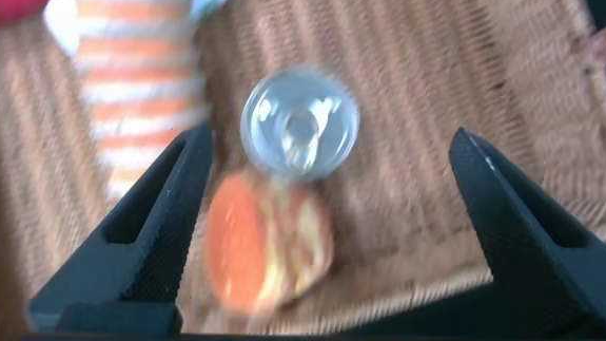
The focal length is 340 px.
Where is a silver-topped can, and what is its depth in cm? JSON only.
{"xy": [299, 122], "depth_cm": 19.3}
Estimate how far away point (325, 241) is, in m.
0.176
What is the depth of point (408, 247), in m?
0.233
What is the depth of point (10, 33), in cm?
23.8
